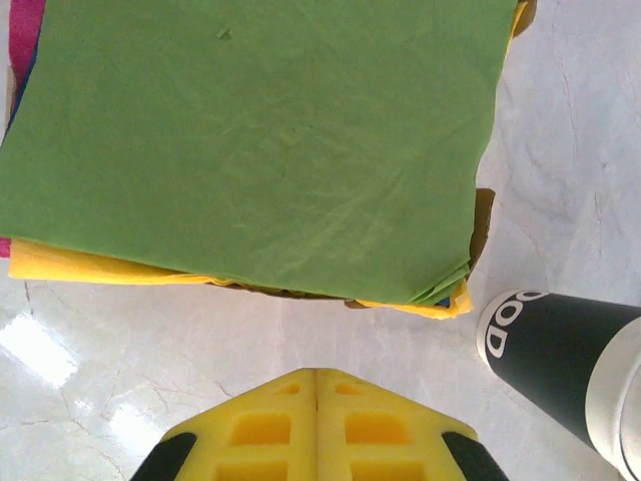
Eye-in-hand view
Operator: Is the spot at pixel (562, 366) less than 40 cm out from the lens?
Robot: Yes.
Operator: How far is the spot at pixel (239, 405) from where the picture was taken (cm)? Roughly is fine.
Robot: Roughly 7 cm.
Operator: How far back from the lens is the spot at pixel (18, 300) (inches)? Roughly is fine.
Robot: Roughly 8 in.
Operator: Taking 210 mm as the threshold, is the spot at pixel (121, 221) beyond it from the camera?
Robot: No.
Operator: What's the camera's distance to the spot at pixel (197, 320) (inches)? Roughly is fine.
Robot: Roughly 9 in.
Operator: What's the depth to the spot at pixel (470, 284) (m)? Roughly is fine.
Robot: Roughly 0.27 m.
